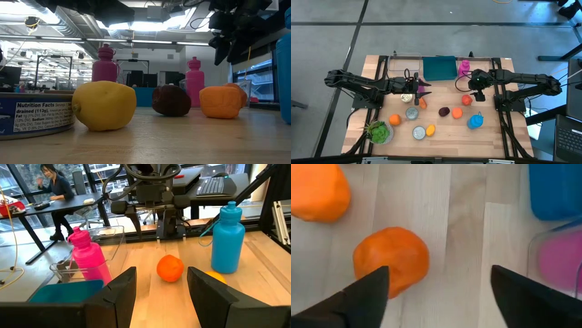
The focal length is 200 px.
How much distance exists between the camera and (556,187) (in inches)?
8.71

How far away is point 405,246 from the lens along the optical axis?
17.8cm

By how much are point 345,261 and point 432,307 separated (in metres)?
0.118

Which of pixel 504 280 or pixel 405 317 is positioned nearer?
pixel 504 280

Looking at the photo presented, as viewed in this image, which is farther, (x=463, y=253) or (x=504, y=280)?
(x=463, y=253)

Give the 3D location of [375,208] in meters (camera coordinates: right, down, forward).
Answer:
(-0.077, -0.047, 0.238)

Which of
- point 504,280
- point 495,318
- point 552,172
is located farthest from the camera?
point 495,318

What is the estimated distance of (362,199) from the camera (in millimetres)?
237

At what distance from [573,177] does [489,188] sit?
12.0cm

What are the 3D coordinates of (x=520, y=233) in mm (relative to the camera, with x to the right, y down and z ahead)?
(109, -17, 262)

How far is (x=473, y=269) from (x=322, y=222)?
0.609ft

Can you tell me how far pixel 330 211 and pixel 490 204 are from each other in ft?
0.627

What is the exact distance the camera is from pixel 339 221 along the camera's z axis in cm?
23.1

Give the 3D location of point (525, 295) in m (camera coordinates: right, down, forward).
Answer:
(0.035, 0.019, 0.080)

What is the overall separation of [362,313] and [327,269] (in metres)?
0.188

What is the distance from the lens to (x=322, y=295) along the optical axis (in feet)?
0.732

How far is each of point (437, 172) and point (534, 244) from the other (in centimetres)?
15.9

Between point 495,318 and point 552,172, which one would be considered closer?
point 552,172

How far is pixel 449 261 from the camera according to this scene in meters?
0.247

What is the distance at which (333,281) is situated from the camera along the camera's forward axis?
226mm

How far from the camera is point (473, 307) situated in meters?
0.247

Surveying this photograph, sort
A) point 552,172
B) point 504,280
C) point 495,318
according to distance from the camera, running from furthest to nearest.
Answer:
1. point 495,318
2. point 552,172
3. point 504,280

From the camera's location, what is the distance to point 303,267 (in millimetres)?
222
